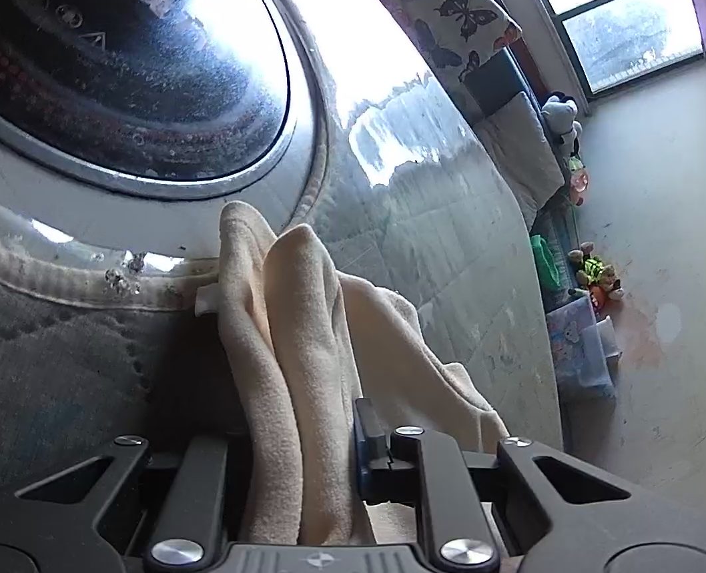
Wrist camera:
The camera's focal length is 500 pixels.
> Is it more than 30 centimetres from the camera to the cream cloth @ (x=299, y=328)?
No
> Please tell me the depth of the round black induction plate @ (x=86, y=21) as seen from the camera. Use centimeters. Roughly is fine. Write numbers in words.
Sixteen centimetres
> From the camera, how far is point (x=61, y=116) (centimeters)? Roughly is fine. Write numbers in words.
Fourteen centimetres
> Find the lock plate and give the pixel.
Not found
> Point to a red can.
No red can in view
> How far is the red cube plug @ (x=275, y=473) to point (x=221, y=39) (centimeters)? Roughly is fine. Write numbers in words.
No red cube plug in this image
